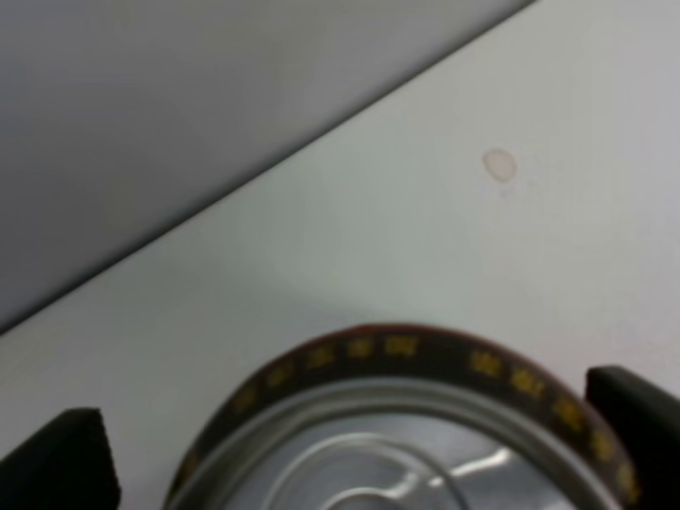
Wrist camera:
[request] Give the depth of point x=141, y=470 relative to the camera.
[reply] That's 7.0in.
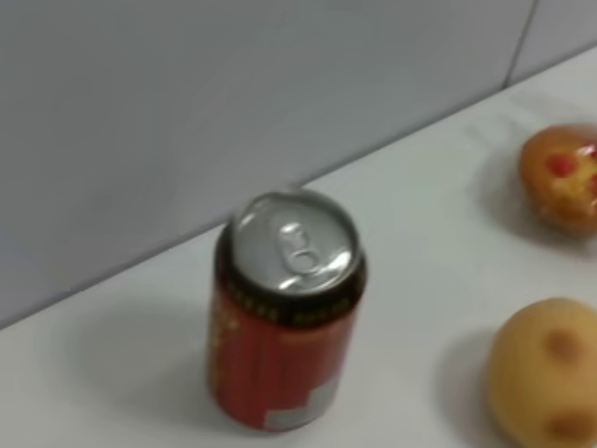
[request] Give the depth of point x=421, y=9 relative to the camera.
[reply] That's 22.2in.
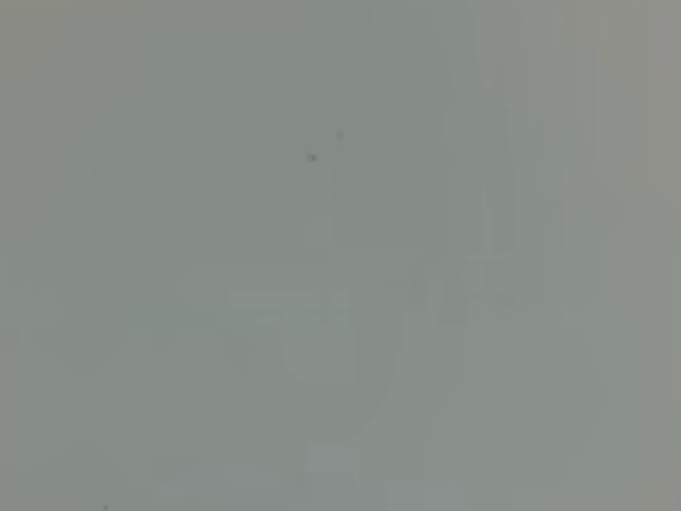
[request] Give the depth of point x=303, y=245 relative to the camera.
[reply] That's 18.7in.
